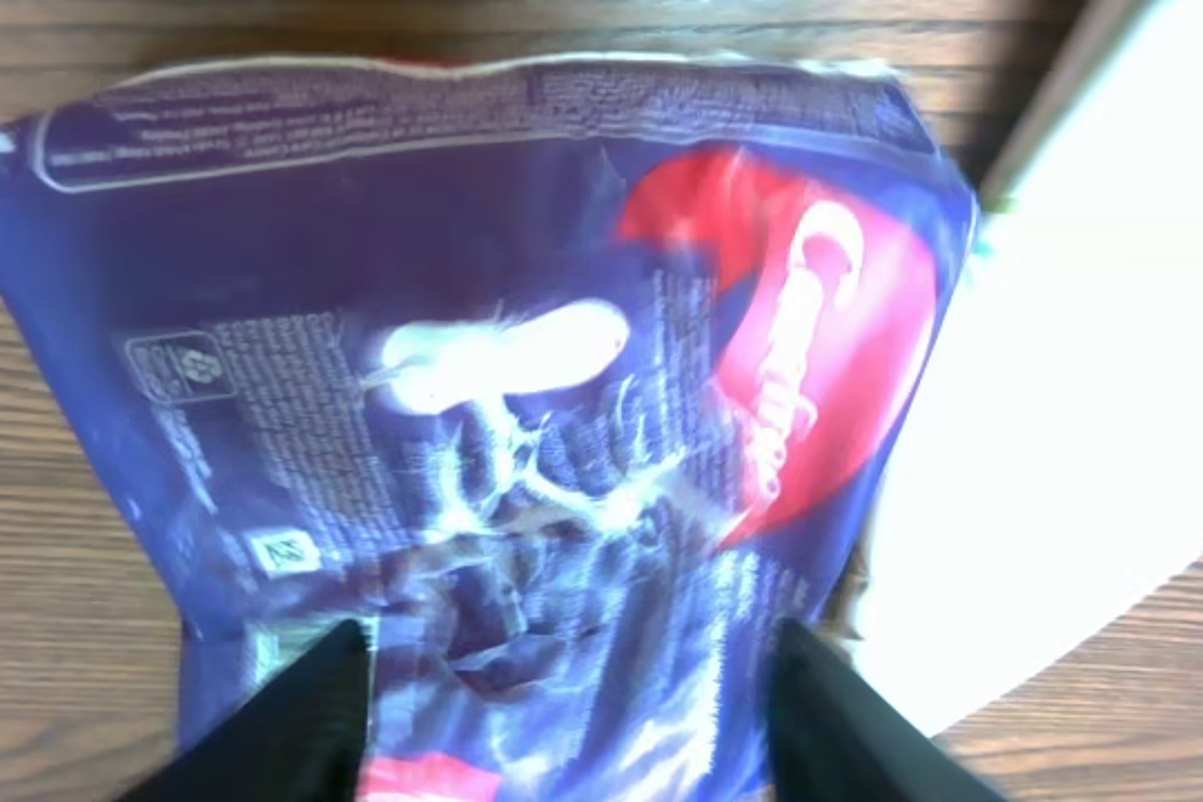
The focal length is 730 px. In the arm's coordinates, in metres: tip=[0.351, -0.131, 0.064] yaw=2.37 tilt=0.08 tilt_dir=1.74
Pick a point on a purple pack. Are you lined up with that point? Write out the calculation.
Purple pack: pixel (477, 324)
Going straight down, the gripper lands at: (547, 609)
Offset right in the picture: about -0.008 m
Offset up in the picture: about 0.044 m
Picture right, in the arm's axes = (cos(yaw), sin(yaw)) = (cos(2.37), sin(2.37)) = (-0.717, 0.697)
Picture up, in the arm's axes = (-sin(yaw), cos(yaw)) = (-0.697, -0.717)
Move = offset right * picture right + offset up * picture up = -0.008 * (-0.717, 0.697) + 0.044 * (-0.697, -0.717) = (-0.025, -0.037) m
Target = tip + move = (0.351, -0.131) + (-0.025, -0.037) = (0.326, -0.168) m
Distance to move = sqrt((-0.025)^2 + (-0.037)^2) = 0.045 m
Lined up (within 0.02 m)? 0.045 >= 0.02, so no
